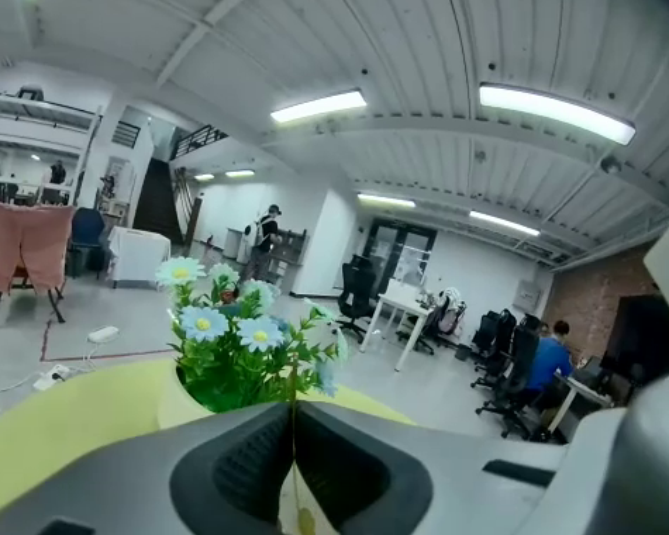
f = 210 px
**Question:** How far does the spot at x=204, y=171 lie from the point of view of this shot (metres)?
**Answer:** 4.943 metres.

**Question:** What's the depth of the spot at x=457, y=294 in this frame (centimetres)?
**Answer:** 373.1 centimetres.

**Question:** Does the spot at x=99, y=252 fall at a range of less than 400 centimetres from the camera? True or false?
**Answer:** True.

